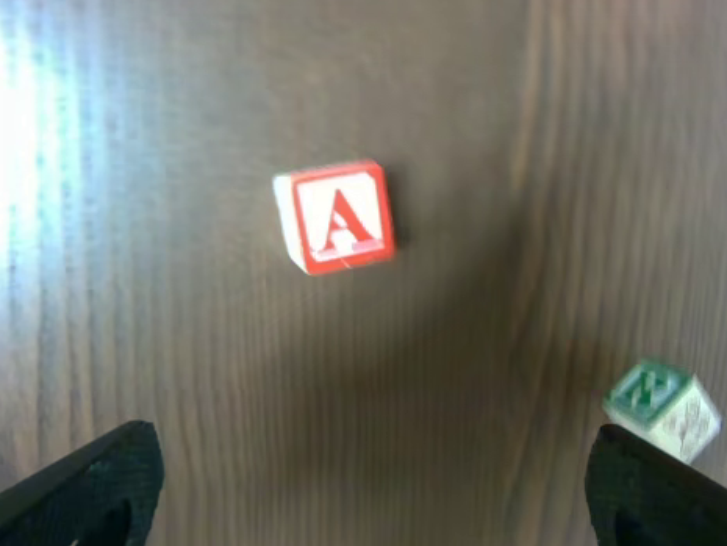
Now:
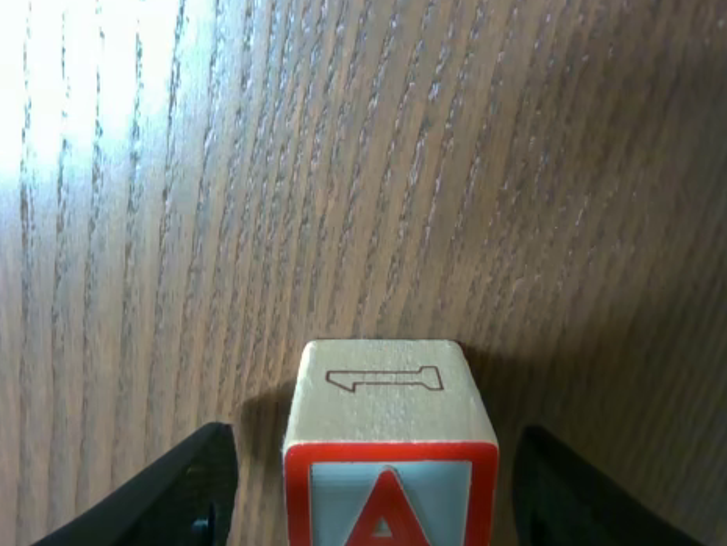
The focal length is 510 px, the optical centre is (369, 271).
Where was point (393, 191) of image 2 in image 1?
[304, 87]
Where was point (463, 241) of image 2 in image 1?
[345, 108]
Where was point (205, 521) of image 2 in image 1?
on the gripper
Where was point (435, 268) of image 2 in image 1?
[334, 125]
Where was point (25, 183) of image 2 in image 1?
[109, 108]
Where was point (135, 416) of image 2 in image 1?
[183, 245]
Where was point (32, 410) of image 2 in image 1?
[119, 253]
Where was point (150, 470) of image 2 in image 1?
on the gripper
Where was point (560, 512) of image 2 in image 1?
on the gripper
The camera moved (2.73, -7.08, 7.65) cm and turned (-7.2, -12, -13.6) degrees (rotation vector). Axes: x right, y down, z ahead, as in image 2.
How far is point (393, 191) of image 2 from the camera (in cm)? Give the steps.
Match in image 1: (304, 87)
Lens distortion: small
With the camera's turn undone = (304, 87) rotated by (7.2, 12, 13.6) degrees = (466, 12)
Shift in y = 12 - 191 = -179 px
Pixels from centre = 12 - 271 = -259 px
Depth = (focal length · move down - pixels from centre · move ahead) / shift = (510 · (-7.08) - (-259) · 7.65) / (-179) = (-3610.8 - (-1981.35)) / (-179) = -1629.45 / (-179) = 9.1 cm
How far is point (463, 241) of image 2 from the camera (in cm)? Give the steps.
Match in image 1: (345, 108)
Lens distortion: small
With the camera's turn undone = (345, 108) rotated by (7.2, 12, 13.6) degrees = (503, 42)
Shift in y = 42 - 241 = -199 px
Pixels from centre = 42 - 271 = -229 px
Depth = (focal length · move down - pixels from centre · move ahead) / shift = (510 · (-7.08) - (-229) · 7.65) / (-199) = (-3610.8 - (-1751.85)) / (-199) = -1858.95 / (-199) = 9.3 cm
